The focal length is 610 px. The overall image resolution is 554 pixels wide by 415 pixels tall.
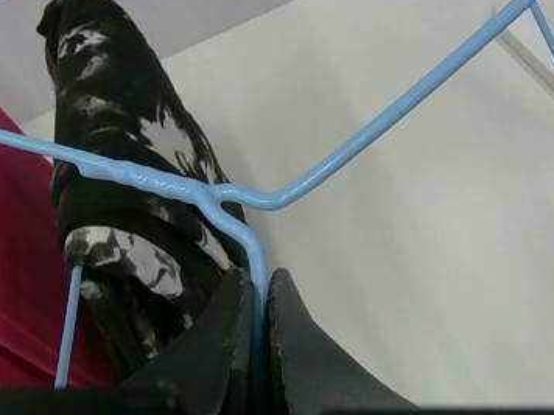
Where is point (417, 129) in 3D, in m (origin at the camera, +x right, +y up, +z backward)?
(0.129, 0.072, -0.564)

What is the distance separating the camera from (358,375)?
3.33 inches

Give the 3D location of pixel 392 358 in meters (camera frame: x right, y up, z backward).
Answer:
(0.085, -0.112, -0.453)

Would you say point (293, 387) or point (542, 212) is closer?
point (293, 387)

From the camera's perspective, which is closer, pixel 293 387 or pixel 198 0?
pixel 293 387

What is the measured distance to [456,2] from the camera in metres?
0.645

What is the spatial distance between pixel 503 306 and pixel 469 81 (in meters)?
0.231

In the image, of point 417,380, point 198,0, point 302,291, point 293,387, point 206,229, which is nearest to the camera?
point 293,387

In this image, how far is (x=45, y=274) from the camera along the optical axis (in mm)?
359

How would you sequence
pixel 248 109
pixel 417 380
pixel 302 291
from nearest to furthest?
pixel 417 380 < pixel 302 291 < pixel 248 109

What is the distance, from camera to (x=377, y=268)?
1.635 ft

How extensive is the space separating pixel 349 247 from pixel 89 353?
0.787ft

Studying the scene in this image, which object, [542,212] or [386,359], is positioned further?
[542,212]

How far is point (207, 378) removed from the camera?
3.23 inches

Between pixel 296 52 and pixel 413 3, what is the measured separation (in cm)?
13.6

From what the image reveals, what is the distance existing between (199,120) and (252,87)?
6.7cm

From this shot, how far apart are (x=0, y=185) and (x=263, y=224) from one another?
0.246 metres

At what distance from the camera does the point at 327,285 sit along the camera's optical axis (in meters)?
0.501

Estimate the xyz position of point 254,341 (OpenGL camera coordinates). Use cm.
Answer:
(-0.4, -2.2, -9.8)

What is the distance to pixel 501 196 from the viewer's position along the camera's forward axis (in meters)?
0.503

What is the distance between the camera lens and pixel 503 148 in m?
0.528

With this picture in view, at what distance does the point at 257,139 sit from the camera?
61.2cm

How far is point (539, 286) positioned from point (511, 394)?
0.084 meters
